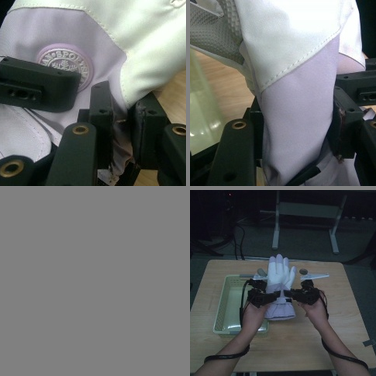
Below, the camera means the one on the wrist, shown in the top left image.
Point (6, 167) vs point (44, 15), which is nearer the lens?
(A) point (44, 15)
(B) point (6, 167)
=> (B) point (6, 167)
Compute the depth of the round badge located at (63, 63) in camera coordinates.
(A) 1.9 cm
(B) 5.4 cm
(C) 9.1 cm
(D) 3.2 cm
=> (C) 9.1 cm
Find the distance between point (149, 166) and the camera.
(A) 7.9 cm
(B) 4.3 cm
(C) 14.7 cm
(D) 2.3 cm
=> (A) 7.9 cm
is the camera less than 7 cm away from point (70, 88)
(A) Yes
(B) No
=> (B) No
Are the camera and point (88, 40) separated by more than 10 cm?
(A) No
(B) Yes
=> (A) No
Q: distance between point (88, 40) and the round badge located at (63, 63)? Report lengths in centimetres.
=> 1.5 cm
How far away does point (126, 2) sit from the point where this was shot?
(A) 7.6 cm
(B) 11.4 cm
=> (A) 7.6 cm
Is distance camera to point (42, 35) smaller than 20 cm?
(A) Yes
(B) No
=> (A) Yes
